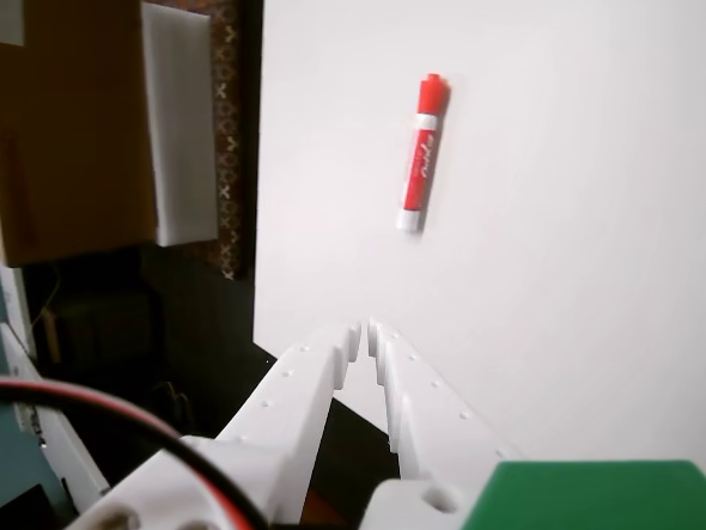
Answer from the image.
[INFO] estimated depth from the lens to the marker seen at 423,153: 0.330 m
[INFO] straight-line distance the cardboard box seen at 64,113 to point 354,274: 0.671 m
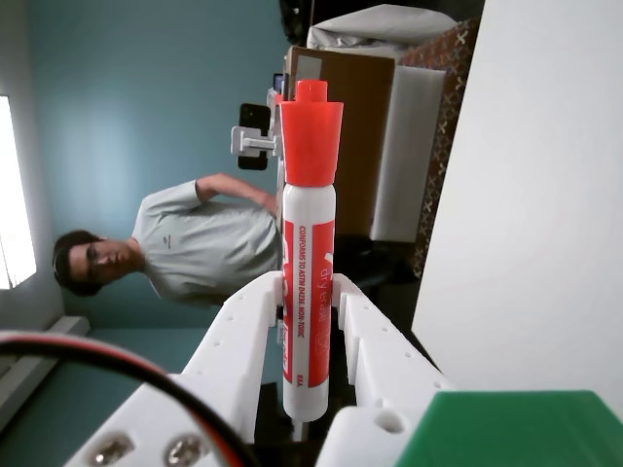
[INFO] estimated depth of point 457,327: 0.429 m
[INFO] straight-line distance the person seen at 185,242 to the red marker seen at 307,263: 1.199 m
